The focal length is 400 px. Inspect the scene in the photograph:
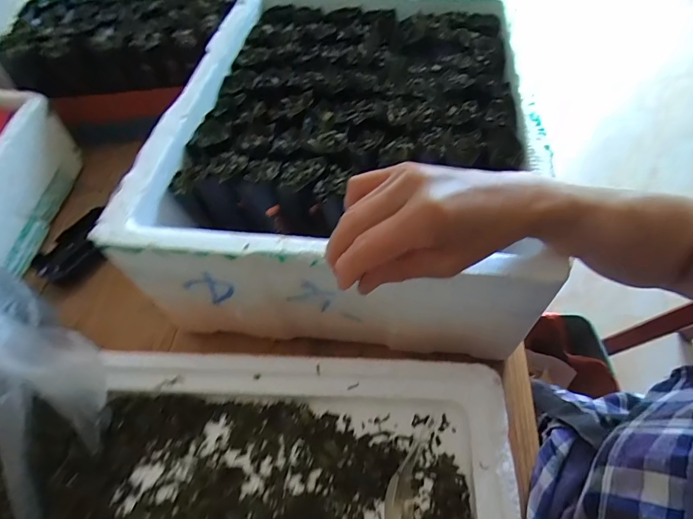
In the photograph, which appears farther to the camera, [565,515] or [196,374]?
[196,374]

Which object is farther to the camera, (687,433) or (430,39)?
(430,39)

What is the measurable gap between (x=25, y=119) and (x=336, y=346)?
457 mm

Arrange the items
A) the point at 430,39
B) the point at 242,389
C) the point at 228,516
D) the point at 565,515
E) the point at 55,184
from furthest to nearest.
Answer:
1. the point at 55,184
2. the point at 430,39
3. the point at 242,389
4. the point at 228,516
5. the point at 565,515

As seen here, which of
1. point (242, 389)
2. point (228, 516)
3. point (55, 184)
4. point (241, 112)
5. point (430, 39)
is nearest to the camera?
point (228, 516)

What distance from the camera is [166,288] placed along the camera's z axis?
1.217 ft

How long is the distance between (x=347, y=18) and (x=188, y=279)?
0.41 m

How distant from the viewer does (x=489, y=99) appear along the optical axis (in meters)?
0.43

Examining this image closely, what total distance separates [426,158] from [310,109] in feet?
0.47

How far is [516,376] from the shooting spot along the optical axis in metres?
0.40

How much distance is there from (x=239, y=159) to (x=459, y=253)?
25.1 cm

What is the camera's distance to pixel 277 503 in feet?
1.09

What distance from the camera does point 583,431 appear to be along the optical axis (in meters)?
0.32

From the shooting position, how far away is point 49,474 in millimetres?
342

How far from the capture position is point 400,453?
1.123ft

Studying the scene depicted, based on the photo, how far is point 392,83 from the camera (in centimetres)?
44.9

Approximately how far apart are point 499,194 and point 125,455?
14.68 inches

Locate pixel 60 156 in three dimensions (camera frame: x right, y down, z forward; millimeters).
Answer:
(-372, -134, 570)

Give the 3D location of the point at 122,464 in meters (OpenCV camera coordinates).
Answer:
(-0.190, 0.178, 0.355)

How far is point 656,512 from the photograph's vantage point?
183 mm

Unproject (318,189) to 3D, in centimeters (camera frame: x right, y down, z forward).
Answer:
(-2.3, -6.2, 36.5)

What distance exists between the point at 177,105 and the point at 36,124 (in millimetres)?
241
